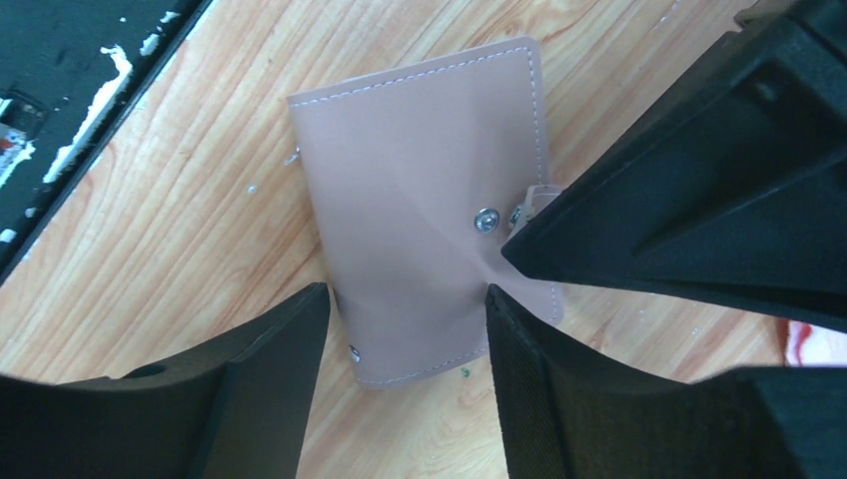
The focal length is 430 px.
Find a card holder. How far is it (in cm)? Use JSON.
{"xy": [422, 135], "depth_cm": 13.3}
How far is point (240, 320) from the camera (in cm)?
15.3
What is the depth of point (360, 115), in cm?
12.9
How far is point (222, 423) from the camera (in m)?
0.071
